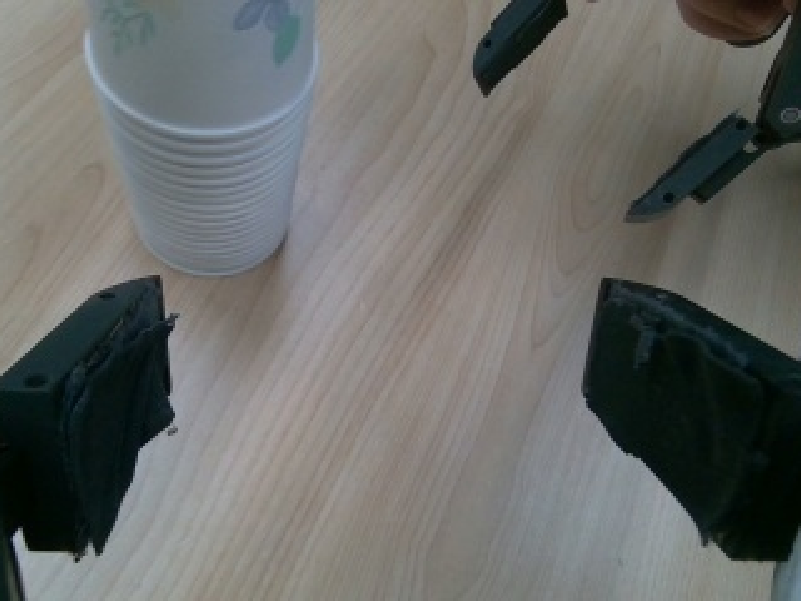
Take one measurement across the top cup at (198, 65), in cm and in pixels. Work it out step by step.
Real span ≈ 6.2 cm
Edge pixels: (96, 65), (311, 65)
Span in pixels = 311 - 96 = 215 px
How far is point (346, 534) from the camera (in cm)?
20.9
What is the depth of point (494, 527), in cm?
21.8
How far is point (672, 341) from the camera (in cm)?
7.7
